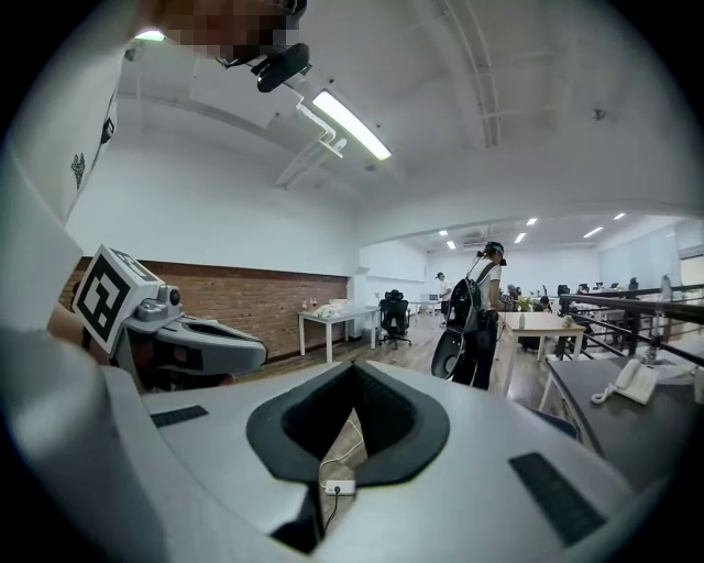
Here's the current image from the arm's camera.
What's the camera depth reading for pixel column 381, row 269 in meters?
4.49
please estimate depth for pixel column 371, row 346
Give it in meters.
3.07
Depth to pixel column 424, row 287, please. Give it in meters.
6.41
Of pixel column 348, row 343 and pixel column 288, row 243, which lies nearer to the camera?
pixel column 288, row 243
